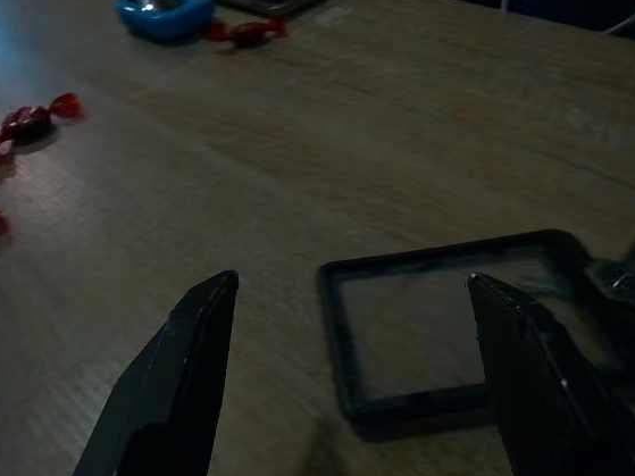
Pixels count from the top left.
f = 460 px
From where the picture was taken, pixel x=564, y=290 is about 175 millimeters away.
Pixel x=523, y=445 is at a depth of 82 millimeters.
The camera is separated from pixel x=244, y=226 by 203 millimeters.
